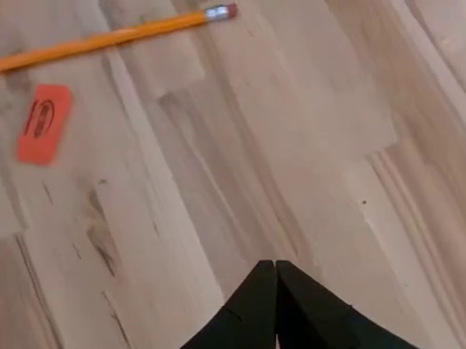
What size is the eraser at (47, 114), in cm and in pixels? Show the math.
Physical size ≈ 4.9 cm
Edge pixels: (32, 162), (57, 86)
Size in the image = sqrt((57 - 32)^2 + (162 - 86)^2) = 80 px
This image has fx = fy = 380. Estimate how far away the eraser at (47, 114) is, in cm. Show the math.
Depth = focal length * physical size / size in the image = 380 * 4.9 / 80 = 23.3 cm
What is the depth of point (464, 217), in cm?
20.3
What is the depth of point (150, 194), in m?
0.214
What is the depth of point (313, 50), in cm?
22.7
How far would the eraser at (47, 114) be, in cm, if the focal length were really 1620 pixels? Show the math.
Depth = focal length * physical size / size in the image = 1620 * 4.9 / 80 = 99.2 cm
